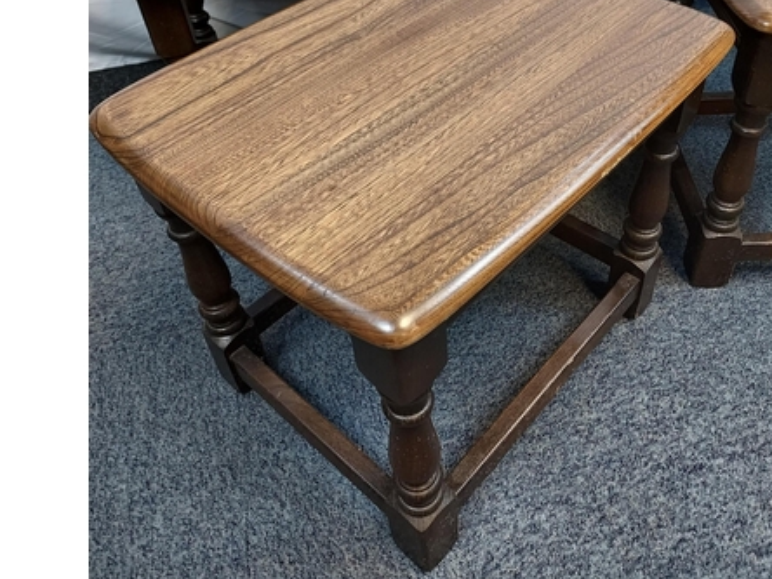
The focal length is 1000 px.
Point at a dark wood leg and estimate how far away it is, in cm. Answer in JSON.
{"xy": [736, 164], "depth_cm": 118.2}
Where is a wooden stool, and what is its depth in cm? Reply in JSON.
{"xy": [414, 181], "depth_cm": 83.5}
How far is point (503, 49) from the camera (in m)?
0.956
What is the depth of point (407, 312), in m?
0.760
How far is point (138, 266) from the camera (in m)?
1.385
